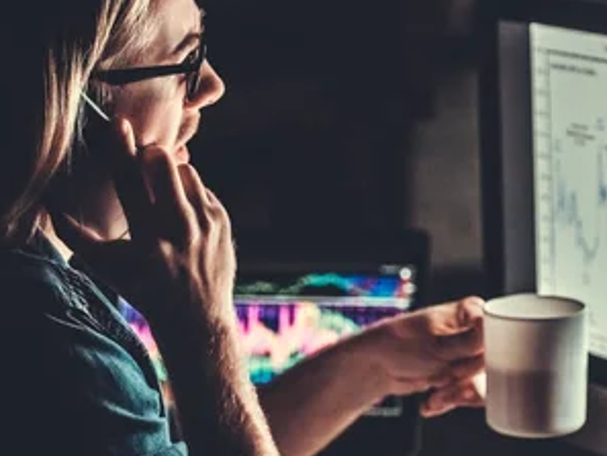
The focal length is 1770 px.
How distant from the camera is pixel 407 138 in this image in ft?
8.49

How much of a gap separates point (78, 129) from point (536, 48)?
1.83 feet

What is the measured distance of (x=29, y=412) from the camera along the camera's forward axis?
119 centimetres

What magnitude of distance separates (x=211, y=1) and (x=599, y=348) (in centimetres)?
142

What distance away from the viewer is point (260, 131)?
278 cm

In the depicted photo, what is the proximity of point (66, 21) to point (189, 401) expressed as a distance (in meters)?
0.30

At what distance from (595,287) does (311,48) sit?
3.90 feet

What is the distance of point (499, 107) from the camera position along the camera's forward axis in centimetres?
176

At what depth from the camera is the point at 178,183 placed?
1.37 metres

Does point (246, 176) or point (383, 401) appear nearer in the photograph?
point (383, 401)

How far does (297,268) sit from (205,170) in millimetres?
842

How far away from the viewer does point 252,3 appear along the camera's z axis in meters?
2.86

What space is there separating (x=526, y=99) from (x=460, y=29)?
1804mm

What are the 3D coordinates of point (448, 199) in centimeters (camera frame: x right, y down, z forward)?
(28, -6, 346)

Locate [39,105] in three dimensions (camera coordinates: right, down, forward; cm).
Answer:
(-18, -8, 124)

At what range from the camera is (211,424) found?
4.42 feet

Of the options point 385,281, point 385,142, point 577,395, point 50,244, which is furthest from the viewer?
point 385,142

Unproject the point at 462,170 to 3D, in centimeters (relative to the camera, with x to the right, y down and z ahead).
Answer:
(31, -11, 346)

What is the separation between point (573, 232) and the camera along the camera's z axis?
1.70 m

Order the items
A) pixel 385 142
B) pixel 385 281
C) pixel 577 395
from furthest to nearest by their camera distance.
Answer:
pixel 385 142 → pixel 385 281 → pixel 577 395

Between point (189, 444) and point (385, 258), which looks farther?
point (385, 258)

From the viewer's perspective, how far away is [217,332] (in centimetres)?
136

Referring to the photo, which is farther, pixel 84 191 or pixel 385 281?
pixel 385 281
